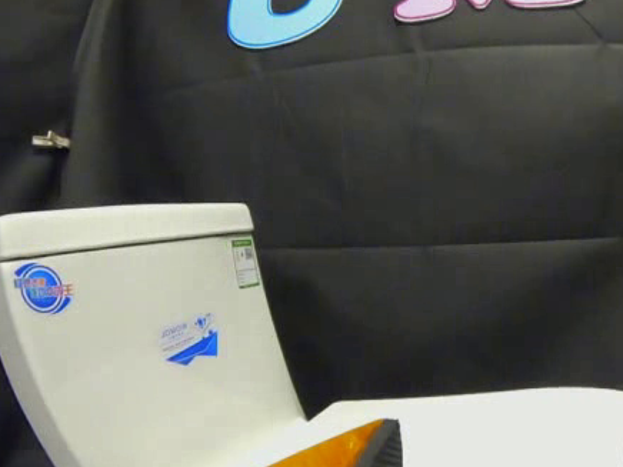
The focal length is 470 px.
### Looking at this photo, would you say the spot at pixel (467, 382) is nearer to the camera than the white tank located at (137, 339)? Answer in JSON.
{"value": false}

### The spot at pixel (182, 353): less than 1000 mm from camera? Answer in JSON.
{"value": true}

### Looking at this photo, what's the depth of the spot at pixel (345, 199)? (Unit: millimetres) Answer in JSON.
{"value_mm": 824}

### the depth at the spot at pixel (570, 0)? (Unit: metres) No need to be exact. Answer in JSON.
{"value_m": 0.64}

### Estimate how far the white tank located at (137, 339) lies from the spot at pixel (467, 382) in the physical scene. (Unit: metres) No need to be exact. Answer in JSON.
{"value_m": 0.57}

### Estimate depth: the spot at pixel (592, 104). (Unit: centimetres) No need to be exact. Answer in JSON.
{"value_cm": 63}

